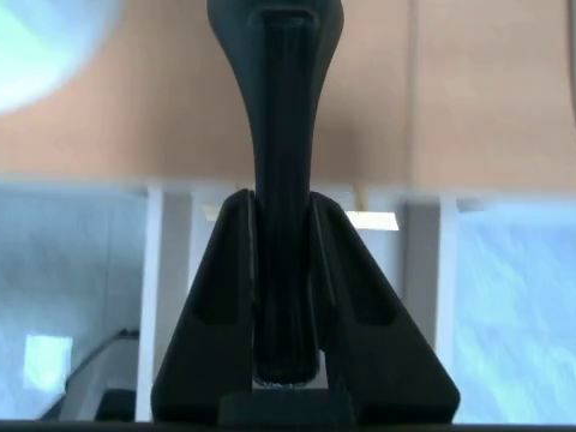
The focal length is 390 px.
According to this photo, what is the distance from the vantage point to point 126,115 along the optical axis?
20.4 cm

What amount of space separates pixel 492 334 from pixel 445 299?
59.9 centimetres

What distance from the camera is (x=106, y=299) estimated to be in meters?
1.006

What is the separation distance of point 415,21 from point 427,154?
7.0 cm

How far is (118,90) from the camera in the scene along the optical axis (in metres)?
0.205

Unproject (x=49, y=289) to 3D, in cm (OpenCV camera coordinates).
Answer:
(-65.3, 20.3, 101.1)

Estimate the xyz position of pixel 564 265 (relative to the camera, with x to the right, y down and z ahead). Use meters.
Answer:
(0.615, 0.112, 0.934)

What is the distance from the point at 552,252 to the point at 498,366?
285mm

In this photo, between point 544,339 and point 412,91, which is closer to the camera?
point 412,91

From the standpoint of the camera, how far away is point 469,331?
95.1cm

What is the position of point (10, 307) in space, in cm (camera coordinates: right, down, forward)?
(-77.4, 25.7, 101.7)

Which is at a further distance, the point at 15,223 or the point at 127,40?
the point at 15,223

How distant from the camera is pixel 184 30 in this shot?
8.20 inches

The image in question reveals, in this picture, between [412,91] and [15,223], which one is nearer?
[412,91]

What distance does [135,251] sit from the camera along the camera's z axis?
0.999 metres

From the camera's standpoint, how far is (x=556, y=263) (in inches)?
36.81

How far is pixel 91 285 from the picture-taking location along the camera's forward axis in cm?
100.7

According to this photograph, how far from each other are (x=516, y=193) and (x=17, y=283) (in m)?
1.200

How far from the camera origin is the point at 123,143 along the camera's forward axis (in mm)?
203

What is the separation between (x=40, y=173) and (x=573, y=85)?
0.895 ft

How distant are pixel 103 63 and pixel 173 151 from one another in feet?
0.208
